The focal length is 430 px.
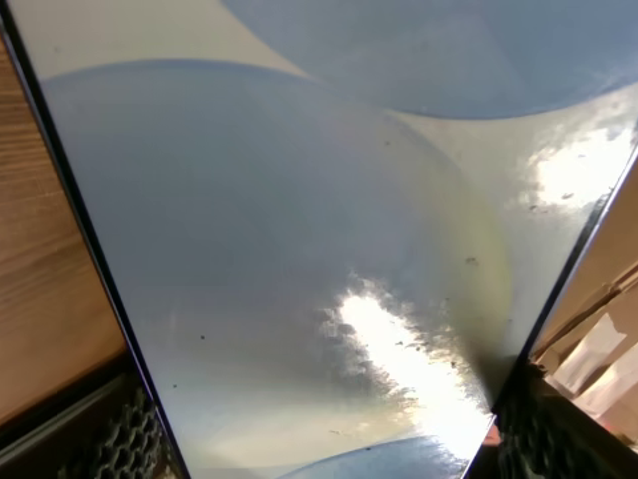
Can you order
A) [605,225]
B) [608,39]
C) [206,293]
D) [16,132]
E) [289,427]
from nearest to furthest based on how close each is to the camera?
[608,39]
[206,293]
[289,427]
[16,132]
[605,225]

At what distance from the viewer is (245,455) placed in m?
0.102

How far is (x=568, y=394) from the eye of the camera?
0.877 m

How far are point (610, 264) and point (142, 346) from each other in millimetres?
877

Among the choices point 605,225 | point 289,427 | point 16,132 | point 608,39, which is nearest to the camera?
point 608,39

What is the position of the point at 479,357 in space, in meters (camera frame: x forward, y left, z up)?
(0.084, -0.031, -0.023)

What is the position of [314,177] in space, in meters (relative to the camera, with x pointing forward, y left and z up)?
(0.063, 0.001, 0.009)

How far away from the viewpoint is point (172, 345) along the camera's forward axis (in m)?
0.081

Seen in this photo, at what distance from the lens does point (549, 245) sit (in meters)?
0.070

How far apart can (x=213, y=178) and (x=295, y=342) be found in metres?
0.036

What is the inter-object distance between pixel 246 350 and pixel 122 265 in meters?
0.028

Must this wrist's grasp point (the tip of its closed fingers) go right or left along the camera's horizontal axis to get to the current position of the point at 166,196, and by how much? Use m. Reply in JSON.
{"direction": "left", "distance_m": 0.020}

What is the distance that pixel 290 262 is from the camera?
2.79 inches

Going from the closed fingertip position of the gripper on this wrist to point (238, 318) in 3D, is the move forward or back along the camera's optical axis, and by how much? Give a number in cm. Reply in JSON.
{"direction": "back", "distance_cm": 1.8}

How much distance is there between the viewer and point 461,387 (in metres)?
0.089

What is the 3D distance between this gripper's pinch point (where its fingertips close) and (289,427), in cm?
0.9

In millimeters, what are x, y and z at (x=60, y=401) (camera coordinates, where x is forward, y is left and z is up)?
(395, 241, -150)

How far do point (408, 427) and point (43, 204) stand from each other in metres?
0.226

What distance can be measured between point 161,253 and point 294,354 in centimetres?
3.2

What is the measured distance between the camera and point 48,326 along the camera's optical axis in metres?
0.307

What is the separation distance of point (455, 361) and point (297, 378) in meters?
0.031

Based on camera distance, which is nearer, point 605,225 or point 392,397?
point 392,397

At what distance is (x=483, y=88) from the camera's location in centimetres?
5.6

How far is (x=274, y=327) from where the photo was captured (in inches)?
3.10

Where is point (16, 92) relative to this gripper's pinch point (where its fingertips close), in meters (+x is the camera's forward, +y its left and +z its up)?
(0.087, 0.128, 0.097)

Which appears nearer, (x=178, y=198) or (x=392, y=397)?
(x=178, y=198)
